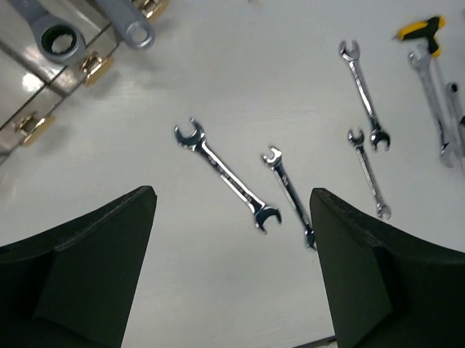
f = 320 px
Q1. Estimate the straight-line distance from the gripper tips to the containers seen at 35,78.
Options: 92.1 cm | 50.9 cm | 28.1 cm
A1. 28.1 cm

